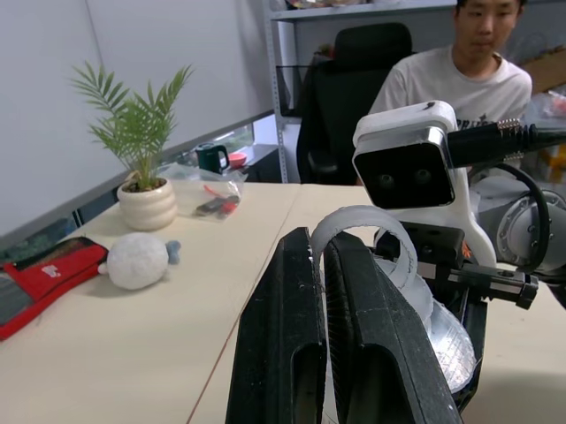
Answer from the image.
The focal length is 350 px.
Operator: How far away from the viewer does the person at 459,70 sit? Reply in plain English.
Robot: Around 1018 millimeters.
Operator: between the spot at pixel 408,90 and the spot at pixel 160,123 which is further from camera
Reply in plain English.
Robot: Looks like the spot at pixel 408,90.
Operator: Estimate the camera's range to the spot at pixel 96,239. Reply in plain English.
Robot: It's 588 millimeters away.
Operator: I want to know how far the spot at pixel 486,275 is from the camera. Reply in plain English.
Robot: I'd estimate 185 millimeters.
